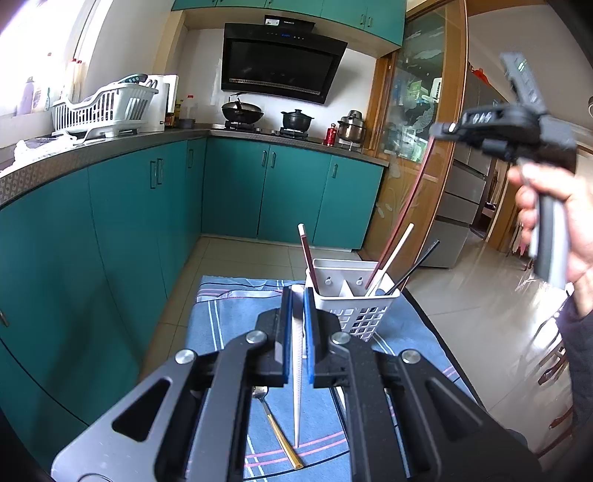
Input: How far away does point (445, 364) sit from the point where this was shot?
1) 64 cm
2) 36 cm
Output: 2
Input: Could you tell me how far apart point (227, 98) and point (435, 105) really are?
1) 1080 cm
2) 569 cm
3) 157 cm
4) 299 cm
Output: 3
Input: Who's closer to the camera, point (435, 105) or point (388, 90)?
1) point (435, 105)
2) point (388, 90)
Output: 1
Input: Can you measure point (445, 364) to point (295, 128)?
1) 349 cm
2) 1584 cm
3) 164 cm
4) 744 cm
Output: 3
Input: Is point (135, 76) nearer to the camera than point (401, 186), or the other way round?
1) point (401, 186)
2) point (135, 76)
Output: 2
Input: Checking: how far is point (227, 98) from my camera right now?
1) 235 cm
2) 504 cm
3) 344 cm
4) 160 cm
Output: 4
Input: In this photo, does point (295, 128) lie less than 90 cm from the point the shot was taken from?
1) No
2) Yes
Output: 1
